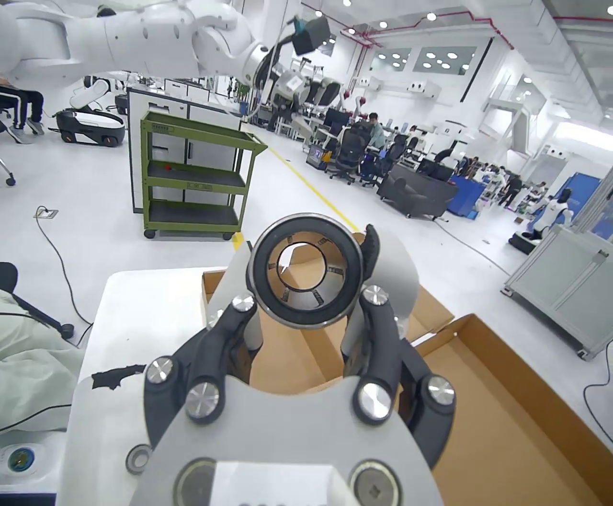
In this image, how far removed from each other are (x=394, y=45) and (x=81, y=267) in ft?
26.09

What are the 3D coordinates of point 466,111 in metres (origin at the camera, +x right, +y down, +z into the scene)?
(3.738, -2.924, 4.811)

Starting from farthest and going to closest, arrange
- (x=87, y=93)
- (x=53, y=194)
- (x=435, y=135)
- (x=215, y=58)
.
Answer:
(x=435, y=135) > (x=87, y=93) > (x=53, y=194) > (x=215, y=58)

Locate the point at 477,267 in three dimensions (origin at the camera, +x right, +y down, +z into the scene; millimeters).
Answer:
(1972, 266, 2435)

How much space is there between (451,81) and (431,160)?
12.901 feet

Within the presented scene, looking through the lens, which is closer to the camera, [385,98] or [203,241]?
[203,241]

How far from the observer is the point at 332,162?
3.71 m

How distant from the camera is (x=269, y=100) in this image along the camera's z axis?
1.350 feet

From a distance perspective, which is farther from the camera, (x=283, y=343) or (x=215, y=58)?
(x=283, y=343)

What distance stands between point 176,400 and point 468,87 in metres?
6.94

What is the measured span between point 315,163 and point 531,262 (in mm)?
3013

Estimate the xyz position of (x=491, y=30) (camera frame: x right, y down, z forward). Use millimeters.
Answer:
(3968, -4370, 4126)

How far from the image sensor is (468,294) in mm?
1941

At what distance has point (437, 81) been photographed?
518.6 centimetres

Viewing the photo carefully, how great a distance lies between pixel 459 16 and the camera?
4169 mm

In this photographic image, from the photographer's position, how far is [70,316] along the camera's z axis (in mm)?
952

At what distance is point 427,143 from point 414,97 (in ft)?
11.47

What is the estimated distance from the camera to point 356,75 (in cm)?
607.1

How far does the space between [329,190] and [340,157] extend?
2.199ft

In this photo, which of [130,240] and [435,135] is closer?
[130,240]

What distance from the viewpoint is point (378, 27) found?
550.5 centimetres

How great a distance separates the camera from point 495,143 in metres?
4.29

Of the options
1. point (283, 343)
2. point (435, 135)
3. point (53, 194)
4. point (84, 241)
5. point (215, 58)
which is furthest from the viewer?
point (435, 135)
